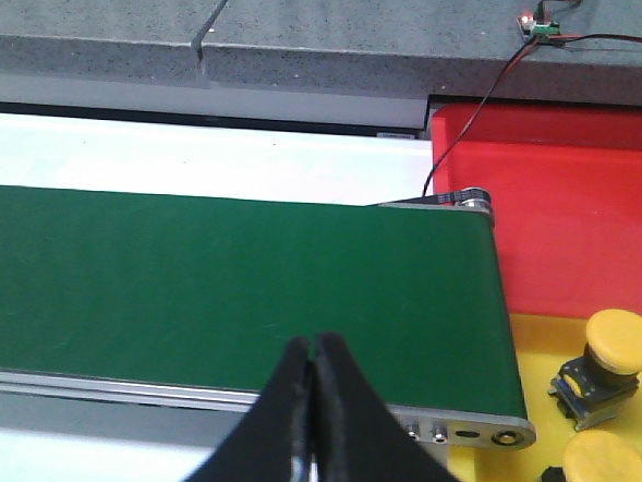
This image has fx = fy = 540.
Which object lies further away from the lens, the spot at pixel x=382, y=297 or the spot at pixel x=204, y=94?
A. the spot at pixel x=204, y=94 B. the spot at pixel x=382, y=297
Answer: A
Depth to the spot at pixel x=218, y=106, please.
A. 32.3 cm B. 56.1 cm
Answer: B
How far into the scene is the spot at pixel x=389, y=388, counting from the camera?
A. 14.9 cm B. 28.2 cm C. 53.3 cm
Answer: B
